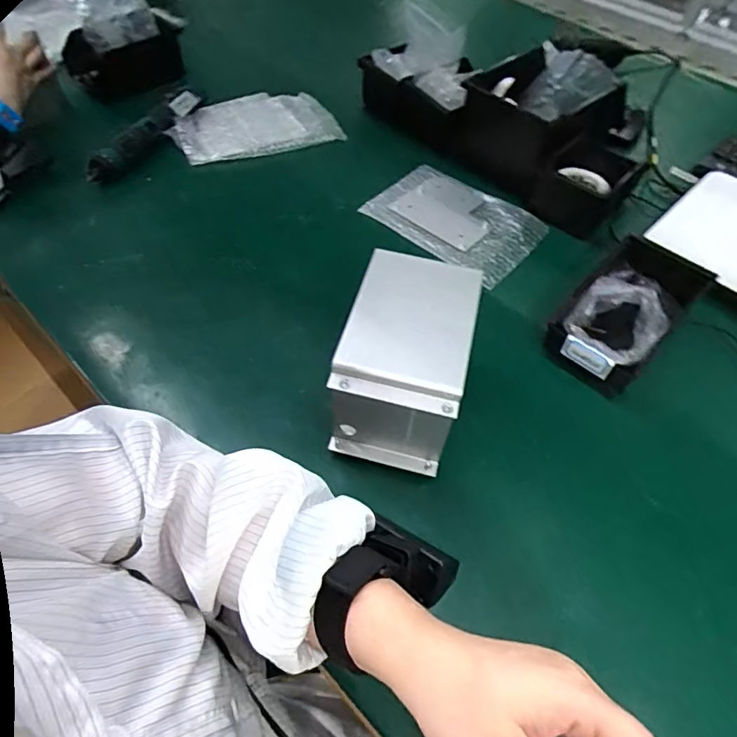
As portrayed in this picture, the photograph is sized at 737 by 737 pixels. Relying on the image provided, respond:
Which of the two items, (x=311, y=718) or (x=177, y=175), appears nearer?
(x=311, y=718)

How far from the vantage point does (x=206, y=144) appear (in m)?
0.742

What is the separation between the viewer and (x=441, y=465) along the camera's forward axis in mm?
482

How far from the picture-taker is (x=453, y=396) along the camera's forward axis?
0.400m

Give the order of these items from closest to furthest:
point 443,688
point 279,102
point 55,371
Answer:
point 443,688 < point 55,371 < point 279,102

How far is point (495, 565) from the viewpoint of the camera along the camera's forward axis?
44.6 centimetres

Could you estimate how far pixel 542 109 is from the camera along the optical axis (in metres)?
0.842

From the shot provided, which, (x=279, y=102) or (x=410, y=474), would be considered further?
(x=279, y=102)

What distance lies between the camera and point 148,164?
2.389 ft

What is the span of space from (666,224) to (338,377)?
1.836ft

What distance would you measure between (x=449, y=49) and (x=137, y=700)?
2.815 ft

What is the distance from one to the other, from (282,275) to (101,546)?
41.5cm

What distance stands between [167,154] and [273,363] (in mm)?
393

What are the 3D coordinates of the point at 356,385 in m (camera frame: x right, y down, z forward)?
(-0.010, 0.014, 0.409)

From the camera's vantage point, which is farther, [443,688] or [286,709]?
[286,709]

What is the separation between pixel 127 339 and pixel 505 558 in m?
0.445

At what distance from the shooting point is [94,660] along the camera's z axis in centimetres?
24.4

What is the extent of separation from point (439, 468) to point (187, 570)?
0.800 feet

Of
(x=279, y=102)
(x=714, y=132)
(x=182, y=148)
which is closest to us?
(x=182, y=148)

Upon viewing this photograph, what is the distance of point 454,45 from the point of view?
2.538 ft

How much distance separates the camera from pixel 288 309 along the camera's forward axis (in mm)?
620

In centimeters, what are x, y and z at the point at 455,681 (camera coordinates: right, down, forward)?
(4.0, 14.4, 23.7)

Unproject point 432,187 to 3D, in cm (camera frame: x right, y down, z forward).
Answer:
(9.3, -26.7, 75.7)
